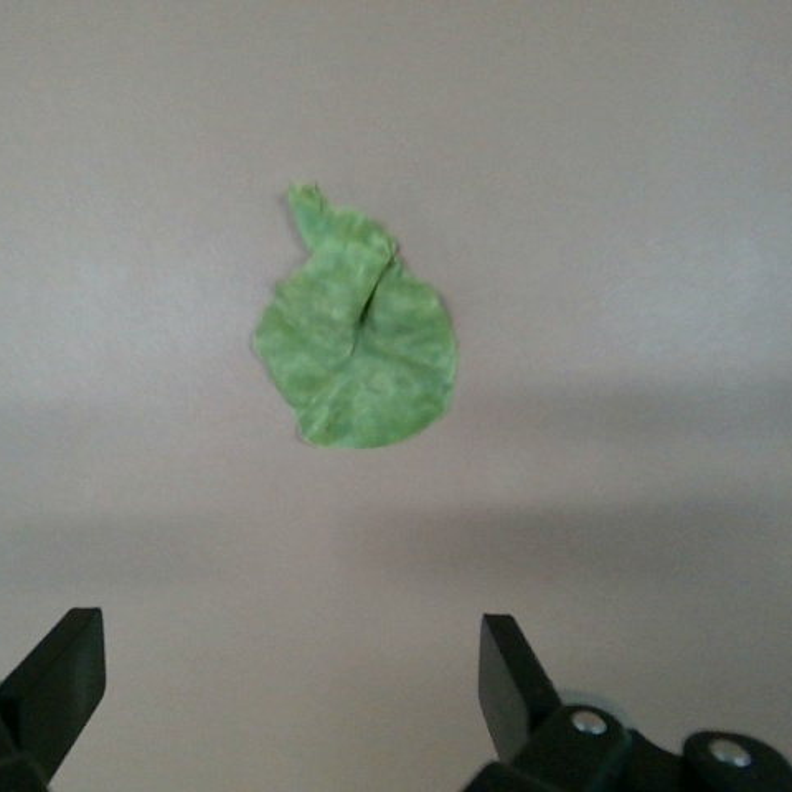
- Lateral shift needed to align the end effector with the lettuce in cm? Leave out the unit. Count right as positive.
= 2.5
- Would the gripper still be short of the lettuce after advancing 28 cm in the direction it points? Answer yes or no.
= no
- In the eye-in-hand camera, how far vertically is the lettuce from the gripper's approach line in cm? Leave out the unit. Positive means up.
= 8.1
